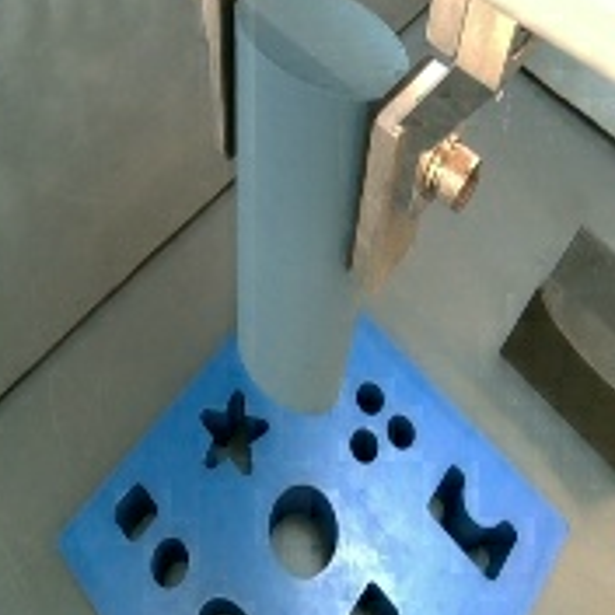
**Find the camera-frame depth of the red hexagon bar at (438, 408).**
red hexagon bar not visible

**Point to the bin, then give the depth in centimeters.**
no bin in this image

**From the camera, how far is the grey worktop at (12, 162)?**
38.9 cm

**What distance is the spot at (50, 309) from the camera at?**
41.7 cm

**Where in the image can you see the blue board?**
(326, 532)

